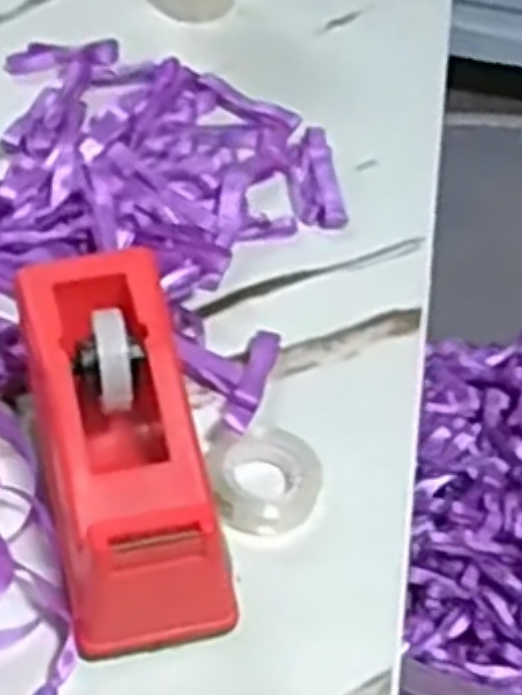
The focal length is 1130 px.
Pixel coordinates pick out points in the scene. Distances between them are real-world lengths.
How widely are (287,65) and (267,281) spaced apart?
7.33 inches

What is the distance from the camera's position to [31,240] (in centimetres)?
53.5

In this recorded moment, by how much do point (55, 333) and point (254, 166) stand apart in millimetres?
210

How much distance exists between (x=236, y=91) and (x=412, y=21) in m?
0.129

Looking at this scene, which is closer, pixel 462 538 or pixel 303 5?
pixel 303 5

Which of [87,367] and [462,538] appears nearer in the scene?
[87,367]

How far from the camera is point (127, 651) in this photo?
410mm

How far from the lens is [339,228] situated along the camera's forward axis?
1.911ft

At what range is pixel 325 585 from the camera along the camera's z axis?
1.457 feet

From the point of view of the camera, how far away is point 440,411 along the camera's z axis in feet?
3.011

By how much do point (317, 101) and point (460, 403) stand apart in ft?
1.147

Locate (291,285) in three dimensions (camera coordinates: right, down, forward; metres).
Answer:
(0.014, -0.030, 0.557)

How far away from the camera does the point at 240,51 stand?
69.1cm

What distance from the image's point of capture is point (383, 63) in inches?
26.89

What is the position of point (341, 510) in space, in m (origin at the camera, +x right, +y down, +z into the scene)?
(0.033, 0.067, 0.465)

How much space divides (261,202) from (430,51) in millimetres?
170

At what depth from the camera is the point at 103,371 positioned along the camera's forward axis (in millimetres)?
415

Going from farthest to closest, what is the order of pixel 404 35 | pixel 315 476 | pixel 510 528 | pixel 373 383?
1. pixel 510 528
2. pixel 404 35
3. pixel 373 383
4. pixel 315 476

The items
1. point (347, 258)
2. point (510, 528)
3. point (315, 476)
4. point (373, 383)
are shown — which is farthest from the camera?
point (510, 528)

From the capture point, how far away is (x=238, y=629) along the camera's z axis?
16.76 inches

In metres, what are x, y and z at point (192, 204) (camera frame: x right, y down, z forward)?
(-0.035, -0.071, 0.572)

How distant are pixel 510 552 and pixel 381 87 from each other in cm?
33.7
